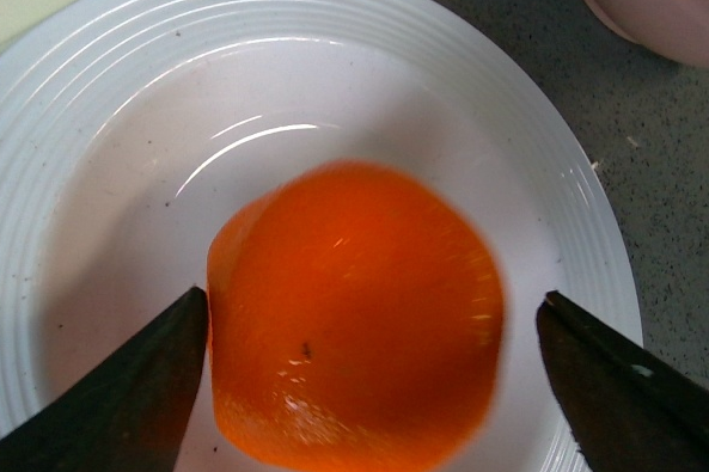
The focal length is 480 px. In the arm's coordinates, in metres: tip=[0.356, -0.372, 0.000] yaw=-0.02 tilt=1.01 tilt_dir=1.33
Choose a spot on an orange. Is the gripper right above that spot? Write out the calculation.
Orange: at (354, 289)
Spot straight below the gripper: (367, 304)
Gap right in the image ≈ -0.008 m
Gap up in the image ≈ -0.001 m
Image right, in the arm's axes = (cos(yaw), sin(yaw)) = (cos(-0.02), sin(-0.02)) = (1.000, -0.020)
Image up, in the arm's axes = (-sin(yaw), cos(yaw)) = (0.020, 1.000)
Move = gap right · image right + gap up · image up = -0.008 · (1.000, -0.020) + (-0.001) · (0.020, 1.000) = (-0.008, -0.001) m
Target = tip + move = (0.356, -0.372) + (-0.008, -0.001) = (0.348, -0.373) m
Length of the move = √((-0.008)² + (-0.001)²) = 0.008 m
Lined up (within 0.02 m)? 0.008 < 0.02, so yes
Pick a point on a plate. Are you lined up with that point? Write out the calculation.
Plate: at (187, 89)
Spot straight below the gripper: (367, 304)
Gap right in the image ≈ -0.043 m
Gap up in the image ≈ 0.066 m
Image right, in the arm's axes = (cos(yaw), sin(yaw)) = (cos(-0.02), sin(-0.02)) = (1.000, -0.020)
Image up, in the arm's axes = (-sin(yaw), cos(yaw)) = (0.020, 1.000)
Move = gap right · image right + gap up · image up = -0.043 · (1.000, -0.020) + 0.066 · (0.020, 1.000) = (-0.042, 0.067) m
Target = tip + move = (0.356, -0.372) + (-0.042, 0.067) = (0.314, -0.305) m
Length of the move = √((-0.042)² + 0.067²) = 0.079 m
Lined up (within 0.02 m)? 0.079 ≥ 0.02, so no
